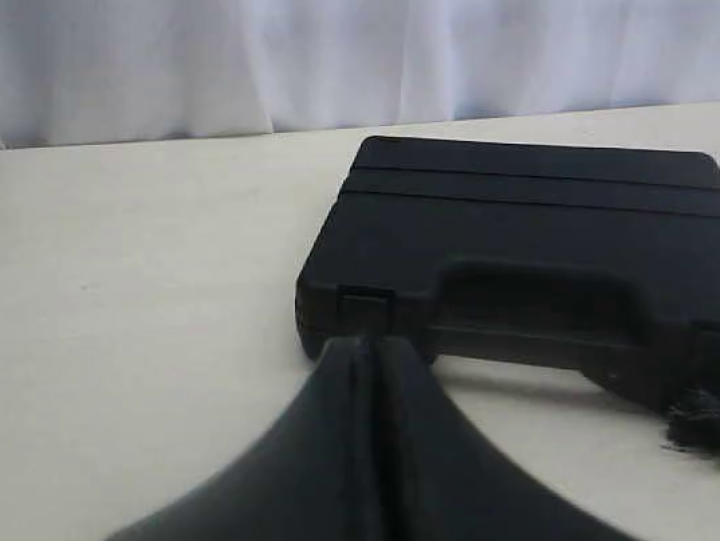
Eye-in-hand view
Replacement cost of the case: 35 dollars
Prompt: distance from the point at x=416, y=30 to the spot at x=715, y=428? I need it in cm. Return JSON.
Response: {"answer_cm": 46.1}

Prompt: how far the point at x=46, y=329 from the case at x=554, y=235
I need it in cm. Return JSON.
Response: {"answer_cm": 33.5}

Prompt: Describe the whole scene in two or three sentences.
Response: A closed black case with a handle lies on a pale, cream-coloured surface, with a pale, draped curtain behind it. The dark gripper fingers reach in from the bottom of the view, and a small, dark, fuzzy-looking object sits at the right edge.

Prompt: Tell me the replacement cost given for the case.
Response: The replacement cost given for the case is 35 dollars.

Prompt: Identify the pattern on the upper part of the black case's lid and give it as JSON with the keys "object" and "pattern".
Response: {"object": "black case", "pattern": "straight parallel grooves running across the lid"}

Prompt: Report the depth value at the point at x=254, y=180. I need it in cm. Return JSON.
Response: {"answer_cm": 60.5}

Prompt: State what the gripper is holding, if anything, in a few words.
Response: Nothing; it looks empty.

Prompt: From the camera's point of view, is the spot at x=715, y=428 or the point at x=511, y=113 farther away? Return JSON.
Response: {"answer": "point at x=511, y=113"}

